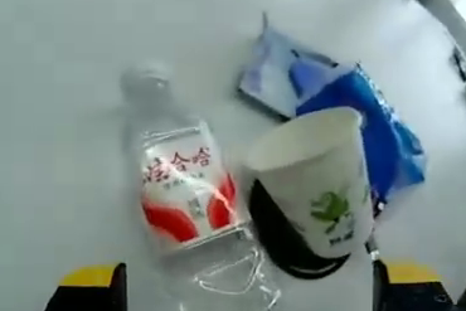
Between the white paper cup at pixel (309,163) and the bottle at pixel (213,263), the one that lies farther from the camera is the bottle.
